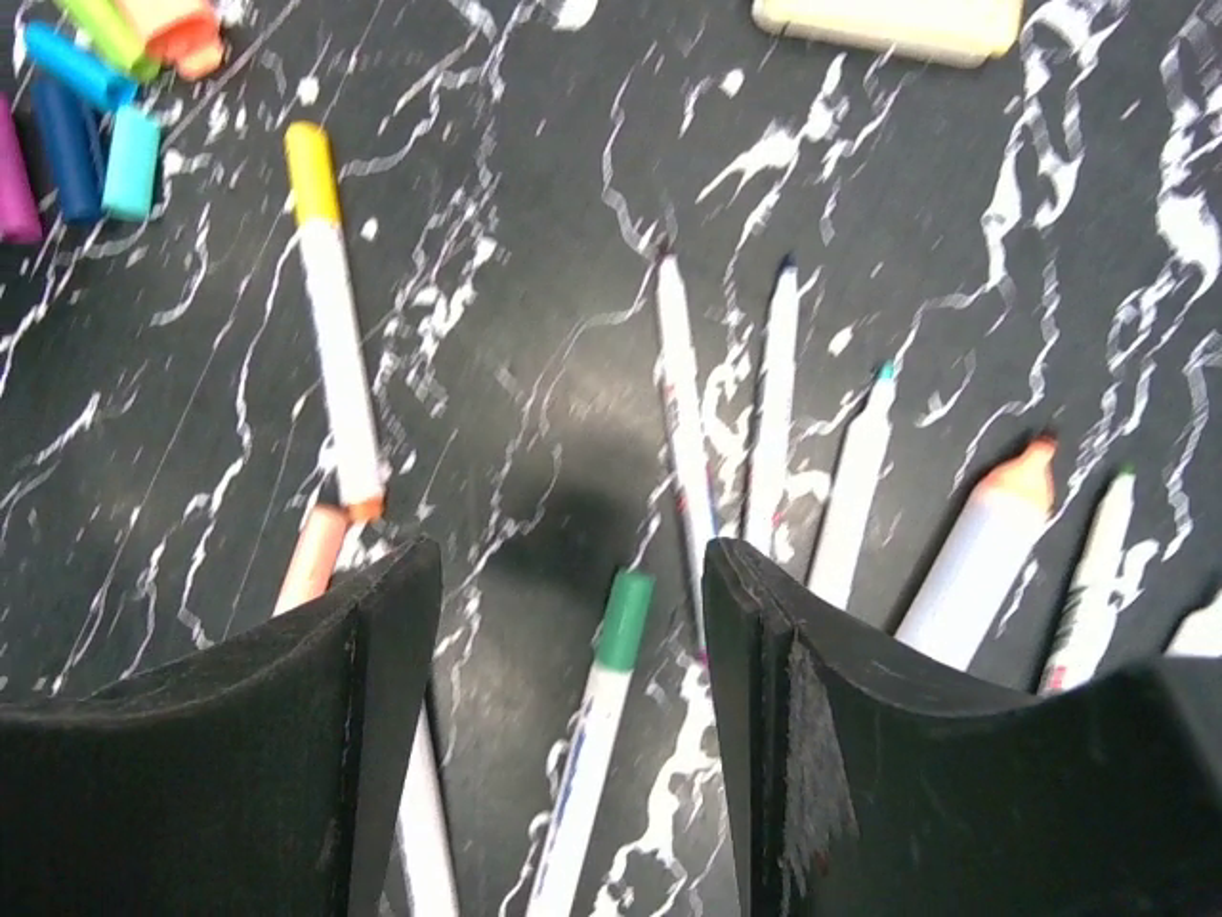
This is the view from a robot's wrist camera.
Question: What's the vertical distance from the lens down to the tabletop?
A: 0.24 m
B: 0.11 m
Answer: A

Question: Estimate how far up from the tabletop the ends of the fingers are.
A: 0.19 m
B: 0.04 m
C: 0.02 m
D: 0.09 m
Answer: D

